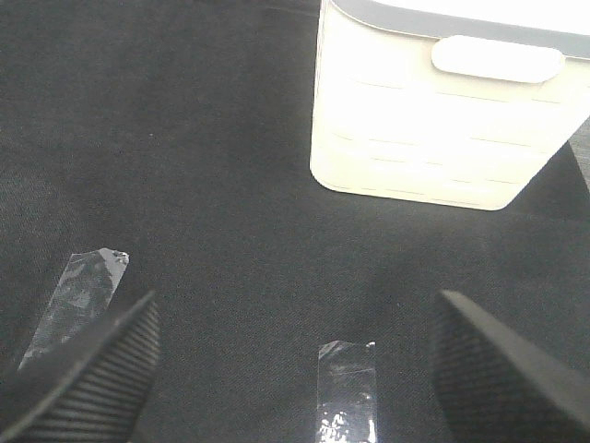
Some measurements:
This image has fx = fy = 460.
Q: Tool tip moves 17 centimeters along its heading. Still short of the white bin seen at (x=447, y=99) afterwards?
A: yes
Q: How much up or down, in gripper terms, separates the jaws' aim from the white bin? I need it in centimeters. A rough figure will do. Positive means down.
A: -2
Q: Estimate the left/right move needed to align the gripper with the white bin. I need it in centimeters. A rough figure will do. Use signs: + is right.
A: 12
